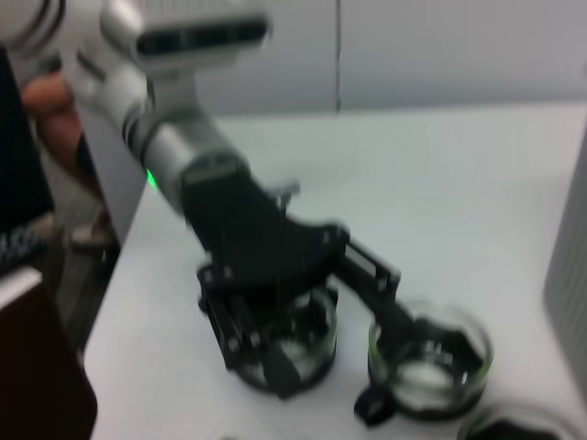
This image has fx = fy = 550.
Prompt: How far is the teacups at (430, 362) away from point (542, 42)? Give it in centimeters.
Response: 50.8

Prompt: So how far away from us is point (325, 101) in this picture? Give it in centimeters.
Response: 76.5

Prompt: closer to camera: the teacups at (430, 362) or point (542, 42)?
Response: teacups at (430, 362)

